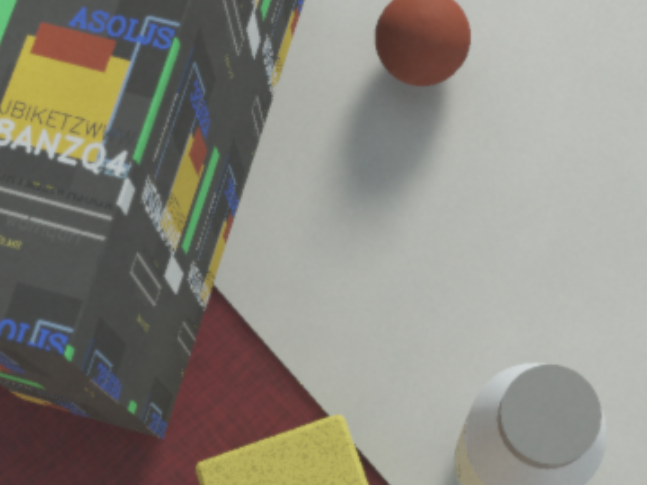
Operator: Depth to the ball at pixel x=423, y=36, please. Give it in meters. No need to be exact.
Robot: 0.52
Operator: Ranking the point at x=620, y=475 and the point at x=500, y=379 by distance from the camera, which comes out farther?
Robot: point at x=620, y=475
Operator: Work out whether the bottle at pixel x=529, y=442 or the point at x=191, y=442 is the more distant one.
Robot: point at x=191, y=442
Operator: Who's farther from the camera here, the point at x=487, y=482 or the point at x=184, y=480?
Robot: point at x=184, y=480
